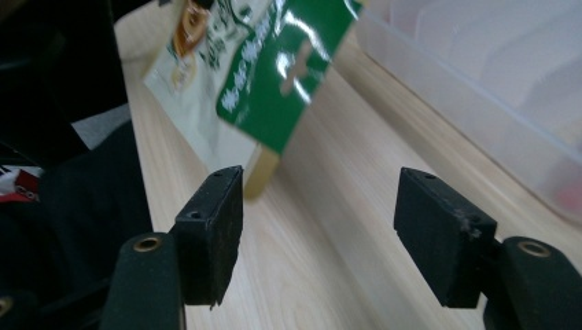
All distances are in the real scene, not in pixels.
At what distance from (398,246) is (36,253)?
0.28m

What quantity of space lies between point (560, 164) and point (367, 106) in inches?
4.87

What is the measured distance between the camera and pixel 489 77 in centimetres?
20.7

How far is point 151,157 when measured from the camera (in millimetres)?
258

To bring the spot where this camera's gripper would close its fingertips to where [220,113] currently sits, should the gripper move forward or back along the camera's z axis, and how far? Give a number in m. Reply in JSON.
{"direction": "forward", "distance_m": 0.036}

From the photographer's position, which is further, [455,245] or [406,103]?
[406,103]

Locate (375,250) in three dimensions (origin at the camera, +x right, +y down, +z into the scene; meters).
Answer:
(0.047, 0.048, 0.167)

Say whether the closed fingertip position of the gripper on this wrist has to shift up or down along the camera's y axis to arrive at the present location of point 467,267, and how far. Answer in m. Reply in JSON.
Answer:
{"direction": "down", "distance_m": 0.018}

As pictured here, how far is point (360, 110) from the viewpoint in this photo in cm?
22.6

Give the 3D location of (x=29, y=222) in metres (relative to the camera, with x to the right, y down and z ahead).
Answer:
(-0.238, 0.052, 0.270)

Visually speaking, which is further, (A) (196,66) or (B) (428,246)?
(A) (196,66)

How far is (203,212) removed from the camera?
71 mm

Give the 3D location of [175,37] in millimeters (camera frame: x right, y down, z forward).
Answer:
(-84, -92, 215)

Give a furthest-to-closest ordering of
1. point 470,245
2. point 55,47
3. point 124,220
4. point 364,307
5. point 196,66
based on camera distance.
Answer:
point 55,47, point 124,220, point 196,66, point 364,307, point 470,245

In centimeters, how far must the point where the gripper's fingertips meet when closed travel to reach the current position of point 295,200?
8.7

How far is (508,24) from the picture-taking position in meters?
0.22

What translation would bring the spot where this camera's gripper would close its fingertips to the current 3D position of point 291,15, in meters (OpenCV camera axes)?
(-0.008, -0.072, 0.019)

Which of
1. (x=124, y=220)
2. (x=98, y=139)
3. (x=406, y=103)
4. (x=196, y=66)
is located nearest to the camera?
(x=196, y=66)

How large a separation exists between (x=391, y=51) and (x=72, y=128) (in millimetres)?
404

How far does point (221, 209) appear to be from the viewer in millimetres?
75

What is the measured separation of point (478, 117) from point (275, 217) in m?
0.13

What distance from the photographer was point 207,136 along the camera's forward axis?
164 millimetres

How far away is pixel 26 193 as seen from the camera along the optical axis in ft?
3.15

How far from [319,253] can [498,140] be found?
115mm

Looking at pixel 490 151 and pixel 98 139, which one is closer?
pixel 490 151

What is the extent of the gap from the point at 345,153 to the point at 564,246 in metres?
0.12

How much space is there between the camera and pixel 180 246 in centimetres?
6.8
